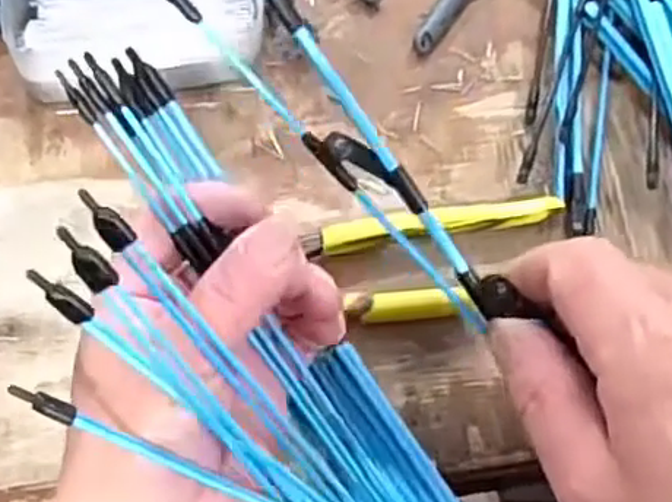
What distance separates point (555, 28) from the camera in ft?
1.414

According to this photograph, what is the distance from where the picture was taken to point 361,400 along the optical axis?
0.309 m

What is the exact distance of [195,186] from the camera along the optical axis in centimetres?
27.3

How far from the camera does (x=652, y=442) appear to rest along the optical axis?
20.1cm

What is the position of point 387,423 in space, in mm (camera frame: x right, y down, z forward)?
(18, 63, 311)

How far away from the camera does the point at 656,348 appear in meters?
0.203

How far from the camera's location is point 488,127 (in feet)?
1.346

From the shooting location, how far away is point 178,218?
0.910ft

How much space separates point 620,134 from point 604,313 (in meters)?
0.220

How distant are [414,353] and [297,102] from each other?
0.136 meters

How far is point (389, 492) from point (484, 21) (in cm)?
25.2

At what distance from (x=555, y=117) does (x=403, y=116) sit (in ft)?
0.224

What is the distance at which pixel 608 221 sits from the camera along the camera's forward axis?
39.2 cm

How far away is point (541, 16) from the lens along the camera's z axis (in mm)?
445

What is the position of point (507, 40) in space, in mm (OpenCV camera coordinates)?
(83, -105, 438)

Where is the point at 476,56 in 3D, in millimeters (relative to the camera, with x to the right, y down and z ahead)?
(67, -95, 429)

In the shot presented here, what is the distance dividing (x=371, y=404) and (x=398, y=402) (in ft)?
0.112
